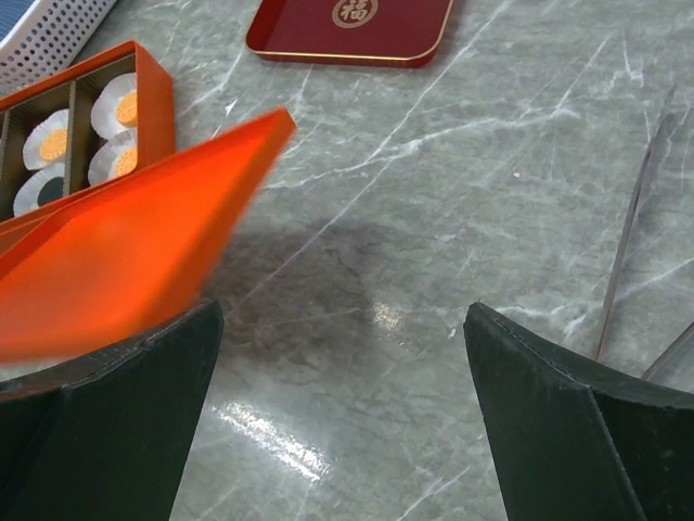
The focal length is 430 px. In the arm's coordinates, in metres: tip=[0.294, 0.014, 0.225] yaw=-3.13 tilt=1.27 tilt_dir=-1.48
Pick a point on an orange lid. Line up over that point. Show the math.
Orange lid: at (124, 257)
Going straight down, the gripper lands at: (422, 377)
Gap right in the image ≈ -0.152 m
Gap up in the image ≈ 0.056 m
Image right, in the arm's axes = (cos(yaw), sin(yaw)) = (cos(-3.13), sin(-3.13)) = (-1.000, -0.012)
Image up, in the arm's axes = (-sin(yaw), cos(yaw)) = (0.012, -1.000)
Move = gap right * image right + gap up * image up = -0.152 * (-1.000, -0.012) + 0.056 * (0.012, -1.000) = (0.153, -0.054) m
Target = tip + move = (0.294, 0.014) + (0.153, -0.054) = (0.447, -0.040) m
Distance to move = sqrt(0.153^2 + (-0.054)^2) = 0.162 m
Lined up to begin with (within 0.02 m)? 0.162 >= 0.02, so no
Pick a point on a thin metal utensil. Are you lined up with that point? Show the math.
Thin metal utensil: at (646, 173)
Going straight down, the gripper lands at: (422, 377)
Gap right in the image ≈ 0.194 m
Gap up in the image ≈ 0.157 m
Image right, in the arm's axes = (cos(yaw), sin(yaw)) = (cos(-3.13), sin(-3.13)) = (-1.000, -0.012)
Image up, in the arm's axes = (-sin(yaw), cos(yaw)) = (0.012, -1.000)
Move = gap right * image right + gap up * image up = 0.194 * (-1.000, -0.012) + 0.157 * (0.012, -1.000) = (-0.192, -0.159) m
Target = tip + move = (0.294, 0.014) + (-0.192, -0.159) = (0.102, -0.145) m
Distance to move = sqrt((-0.192)^2 + (-0.159)^2) = 0.249 m
Lined up (within 0.02 m)? 0.249 >= 0.02, so no
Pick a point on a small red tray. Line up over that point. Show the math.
Small red tray: at (392, 33)
Going straight down, the gripper lands at: (422, 377)
Gap right in the image ≈ -0.011 m
Gap up in the image ≈ 0.367 m
Image right, in the arm's axes = (cos(yaw), sin(yaw)) = (cos(-3.13), sin(-3.13)) = (-1.000, -0.012)
Image up, in the arm's axes = (-sin(yaw), cos(yaw)) = (0.012, -1.000)
Move = gap right * image right + gap up * image up = -0.011 * (-1.000, -0.012) + 0.367 * (0.012, -1.000) = (0.015, -0.367) m
Target = tip + move = (0.294, 0.014) + (0.015, -0.367) = (0.309, -0.353) m
Distance to move = sqrt(0.015^2 + (-0.367)^2) = 0.367 m
Lined up to begin with (within 0.02 m)? 0.367 >= 0.02, so no
